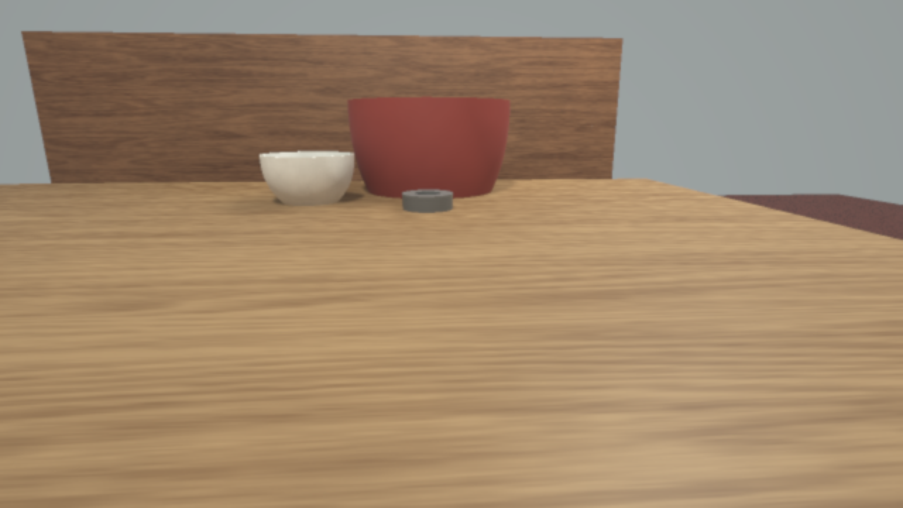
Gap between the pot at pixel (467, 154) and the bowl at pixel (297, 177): 0.02 m
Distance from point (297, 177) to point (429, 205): 0.17 m
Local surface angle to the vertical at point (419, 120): 3°
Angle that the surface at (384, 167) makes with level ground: 76°
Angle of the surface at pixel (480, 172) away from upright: 17°
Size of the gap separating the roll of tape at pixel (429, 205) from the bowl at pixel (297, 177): 0.08 m
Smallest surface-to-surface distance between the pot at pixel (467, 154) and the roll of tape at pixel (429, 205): 0.04 m
